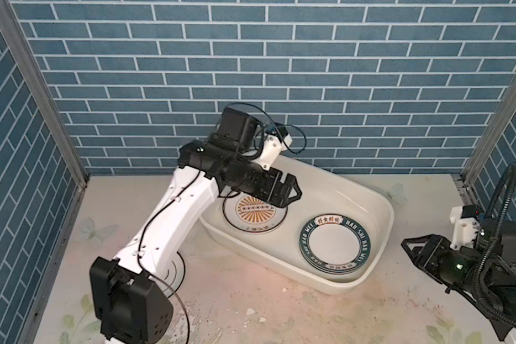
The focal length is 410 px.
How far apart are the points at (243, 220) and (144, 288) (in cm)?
60.6
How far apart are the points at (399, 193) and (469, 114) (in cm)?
28.1
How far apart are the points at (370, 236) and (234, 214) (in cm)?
37.0
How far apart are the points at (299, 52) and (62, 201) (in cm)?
77.7
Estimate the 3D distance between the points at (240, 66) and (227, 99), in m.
0.10
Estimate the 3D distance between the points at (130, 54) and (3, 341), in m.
0.71
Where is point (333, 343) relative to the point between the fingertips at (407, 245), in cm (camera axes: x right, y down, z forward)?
-12.2, 22.8, 11.7
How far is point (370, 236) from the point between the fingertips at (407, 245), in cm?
28.9
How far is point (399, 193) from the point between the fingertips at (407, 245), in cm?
45.2
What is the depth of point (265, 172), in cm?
77.0
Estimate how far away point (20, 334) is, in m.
0.96
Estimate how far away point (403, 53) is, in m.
0.97
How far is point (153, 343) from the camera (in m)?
0.57
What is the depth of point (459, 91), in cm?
104.7
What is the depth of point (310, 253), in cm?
103.1
